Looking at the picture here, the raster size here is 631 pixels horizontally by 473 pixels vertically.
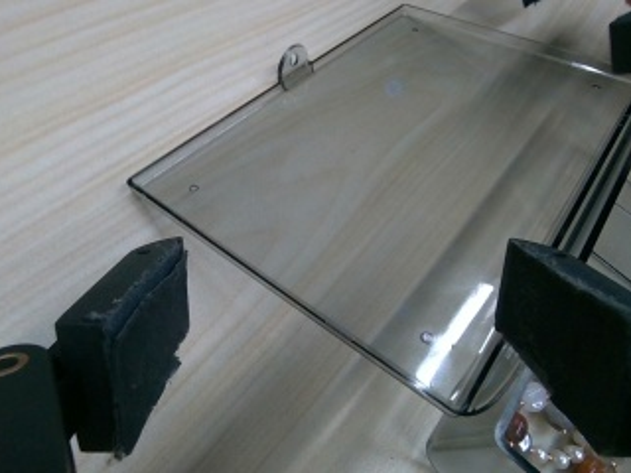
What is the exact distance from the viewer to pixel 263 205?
6.24 inches

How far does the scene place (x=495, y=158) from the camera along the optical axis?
20.2 cm

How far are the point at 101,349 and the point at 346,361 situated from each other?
91mm

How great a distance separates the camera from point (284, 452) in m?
0.122

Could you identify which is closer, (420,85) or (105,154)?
(105,154)

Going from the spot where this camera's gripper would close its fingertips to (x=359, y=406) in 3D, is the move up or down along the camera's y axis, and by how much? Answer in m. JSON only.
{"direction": "down", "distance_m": 0.046}

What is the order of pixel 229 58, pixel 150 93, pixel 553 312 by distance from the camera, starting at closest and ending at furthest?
pixel 553 312
pixel 150 93
pixel 229 58

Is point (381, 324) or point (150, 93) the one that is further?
point (150, 93)

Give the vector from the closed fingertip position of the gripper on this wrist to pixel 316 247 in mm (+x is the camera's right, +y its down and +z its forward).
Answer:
(-7, -4, 43)

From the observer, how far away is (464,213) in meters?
0.181

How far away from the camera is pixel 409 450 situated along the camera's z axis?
13.1 cm

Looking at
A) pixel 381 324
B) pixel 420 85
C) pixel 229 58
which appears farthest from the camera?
pixel 420 85

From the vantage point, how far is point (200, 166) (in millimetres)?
160

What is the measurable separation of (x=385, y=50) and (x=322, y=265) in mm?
129

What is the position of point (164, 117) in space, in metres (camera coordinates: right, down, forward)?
(-0.059, -0.047, 0.166)

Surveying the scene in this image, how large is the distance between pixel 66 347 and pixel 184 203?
9.4 cm

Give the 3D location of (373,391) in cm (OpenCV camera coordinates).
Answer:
(1.8, 4.9, 13.7)

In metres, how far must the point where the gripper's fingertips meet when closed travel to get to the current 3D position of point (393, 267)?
0.051

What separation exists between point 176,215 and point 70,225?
34 mm

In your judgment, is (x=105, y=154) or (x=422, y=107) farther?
(x=422, y=107)

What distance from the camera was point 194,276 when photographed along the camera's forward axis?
140mm

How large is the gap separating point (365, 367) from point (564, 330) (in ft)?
0.249

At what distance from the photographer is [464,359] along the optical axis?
14.9cm

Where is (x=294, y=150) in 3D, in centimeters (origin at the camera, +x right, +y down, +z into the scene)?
(-0.9, -3.5, 17.4)

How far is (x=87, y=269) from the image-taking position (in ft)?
0.433

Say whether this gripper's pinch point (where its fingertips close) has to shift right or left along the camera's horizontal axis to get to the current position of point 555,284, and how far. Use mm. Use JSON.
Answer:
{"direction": "right", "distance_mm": 34}

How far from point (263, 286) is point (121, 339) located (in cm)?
8.2
